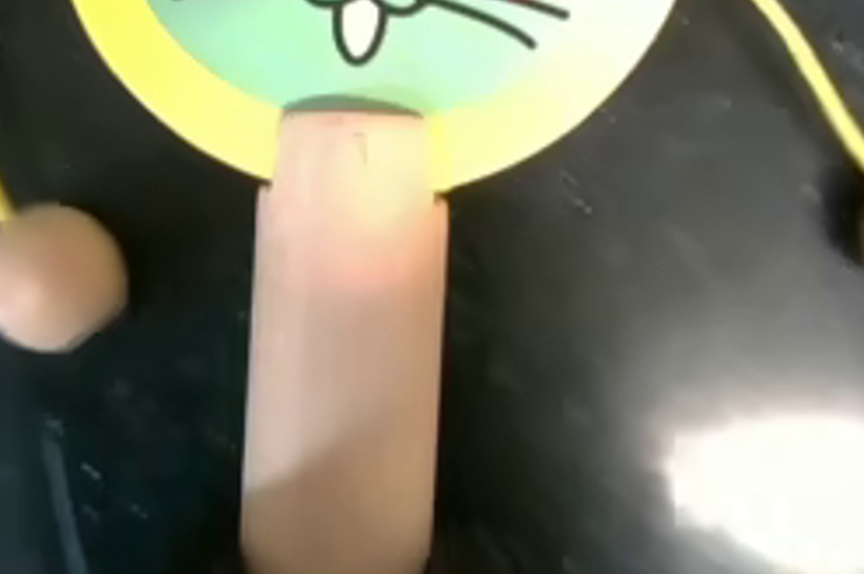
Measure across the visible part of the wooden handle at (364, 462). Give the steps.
Actual size ≈ 1.4 cm
Edge pixels: (247, 457), (433, 466)
Size in pixels = sqrt((433 - 247)^2 + (466 - 457)^2) = 186 px
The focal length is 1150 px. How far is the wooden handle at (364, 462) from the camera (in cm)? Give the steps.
Depth = focal length * actual size / size in pixels = 1150 * 1.4 / 186 = 8.7 cm
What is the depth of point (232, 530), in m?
0.103
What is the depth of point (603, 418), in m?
0.101
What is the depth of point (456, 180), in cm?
8.9
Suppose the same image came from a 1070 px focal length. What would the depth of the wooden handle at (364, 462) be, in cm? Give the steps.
Depth = focal length * actual size / size in pixels = 1070 * 1.4 / 186 = 8.1 cm
